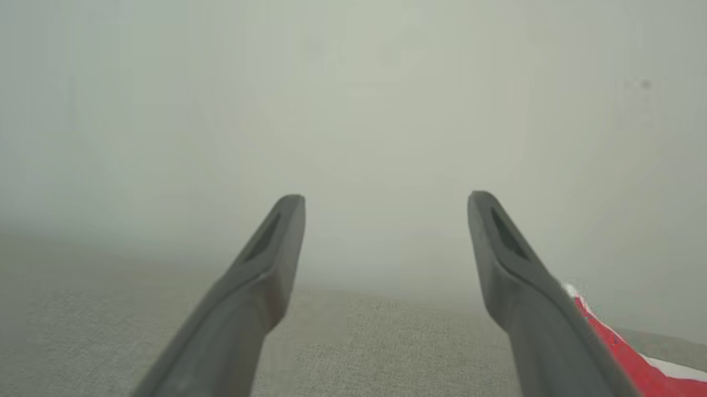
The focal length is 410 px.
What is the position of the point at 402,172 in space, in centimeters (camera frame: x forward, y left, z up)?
(47.0, -5.9, 3.1)

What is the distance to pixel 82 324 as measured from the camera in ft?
1.13

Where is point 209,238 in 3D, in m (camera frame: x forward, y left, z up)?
(0.575, 0.192, -0.053)

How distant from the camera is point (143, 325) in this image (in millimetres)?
344

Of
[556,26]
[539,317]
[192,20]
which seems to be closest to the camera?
[539,317]

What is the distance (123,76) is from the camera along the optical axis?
52.0 centimetres

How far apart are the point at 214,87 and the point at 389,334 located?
344mm

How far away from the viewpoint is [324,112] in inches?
18.47

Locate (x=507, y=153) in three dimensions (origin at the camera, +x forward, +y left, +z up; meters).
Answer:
(0.431, -0.171, 0.051)

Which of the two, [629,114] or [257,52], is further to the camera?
[257,52]

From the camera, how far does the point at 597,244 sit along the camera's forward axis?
0.44 meters

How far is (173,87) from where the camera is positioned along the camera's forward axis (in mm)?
507

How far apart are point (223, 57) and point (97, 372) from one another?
0.34 m

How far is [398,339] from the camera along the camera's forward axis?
1.104 feet

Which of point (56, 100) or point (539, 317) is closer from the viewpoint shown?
point (539, 317)

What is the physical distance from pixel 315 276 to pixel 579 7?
437 mm

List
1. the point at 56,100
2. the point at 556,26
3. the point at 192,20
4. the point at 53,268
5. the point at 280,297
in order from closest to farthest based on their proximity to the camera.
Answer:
the point at 280,297 → the point at 556,26 → the point at 53,268 → the point at 192,20 → the point at 56,100

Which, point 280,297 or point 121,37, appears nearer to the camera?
point 280,297

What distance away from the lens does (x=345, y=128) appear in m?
0.47

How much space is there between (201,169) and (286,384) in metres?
0.33

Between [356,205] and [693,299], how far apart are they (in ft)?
1.37

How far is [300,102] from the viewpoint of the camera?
18.59 inches

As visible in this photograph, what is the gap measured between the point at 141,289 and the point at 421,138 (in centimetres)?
31.4
